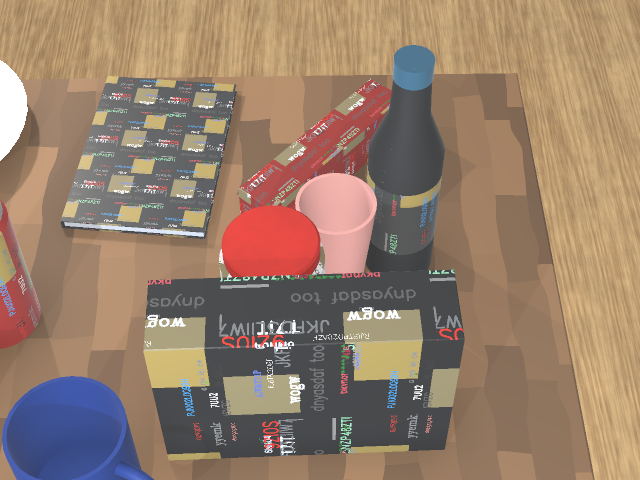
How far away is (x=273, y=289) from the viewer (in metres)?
0.753

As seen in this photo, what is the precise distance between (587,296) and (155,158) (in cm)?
123.0

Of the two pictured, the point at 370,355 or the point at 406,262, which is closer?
the point at 370,355

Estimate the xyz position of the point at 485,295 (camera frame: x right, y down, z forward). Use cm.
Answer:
(14.3, 4.8, 94.1)

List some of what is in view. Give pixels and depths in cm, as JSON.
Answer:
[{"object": "book", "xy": [152, 158], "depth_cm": 102.9}, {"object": "cup", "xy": [340, 213], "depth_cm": 91.6}]

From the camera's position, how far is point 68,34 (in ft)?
8.283

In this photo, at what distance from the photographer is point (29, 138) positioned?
1060 mm

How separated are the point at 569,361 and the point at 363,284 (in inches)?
9.32

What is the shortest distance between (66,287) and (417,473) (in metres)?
0.344

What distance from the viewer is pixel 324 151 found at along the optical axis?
3.216ft

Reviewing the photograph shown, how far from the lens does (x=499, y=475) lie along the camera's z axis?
0.834 meters

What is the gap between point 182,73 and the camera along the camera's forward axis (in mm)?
2441

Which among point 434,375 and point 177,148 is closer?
point 434,375

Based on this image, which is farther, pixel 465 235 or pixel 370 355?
pixel 465 235

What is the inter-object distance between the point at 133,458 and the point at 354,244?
0.777 ft

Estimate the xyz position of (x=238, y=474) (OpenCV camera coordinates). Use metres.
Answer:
(-0.062, 0.179, 0.835)

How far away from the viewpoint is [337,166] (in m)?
0.993

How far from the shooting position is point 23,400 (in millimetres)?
767
